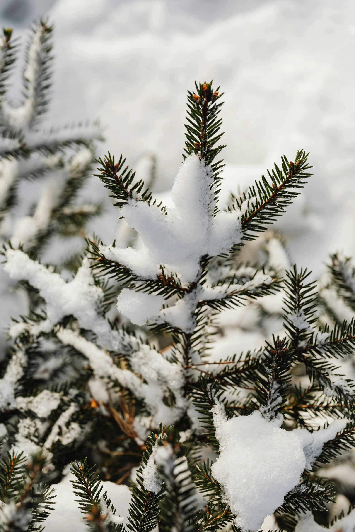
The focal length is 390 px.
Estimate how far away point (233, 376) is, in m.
0.41
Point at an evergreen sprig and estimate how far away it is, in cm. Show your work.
Location: (204, 125)
Edge pixels: (201, 83), (215, 178)
Size in pixels = √((215 - 201)² + (178 - 83)²) = 96 px
Actual size ≈ 7.4 cm
Distance = focal length × actual size / size in pixels = 390 × 7.4 / 96 = 30.1 cm
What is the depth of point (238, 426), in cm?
34.5
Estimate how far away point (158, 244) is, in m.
0.32
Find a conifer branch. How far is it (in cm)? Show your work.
Location: (271, 195)
Edge pixels: (233, 248), (306, 155)
Size in pixels = √((306 - 233)² + (248 - 155)²) = 118 px
Actual size ≈ 10.1 cm
Distance = focal length × actual size / size in pixels = 390 × 10.1 / 118 = 33.4 cm
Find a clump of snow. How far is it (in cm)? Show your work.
Location: (142, 366)
Edge pixels: (58, 330), (186, 403)
Size in pixels = √((186 - 58)² + (403 - 330)²) = 147 px
Actual size ≈ 16.7 cm
Distance = focal length × actual size / size in pixels = 390 × 16.7 / 147 = 44.3 cm
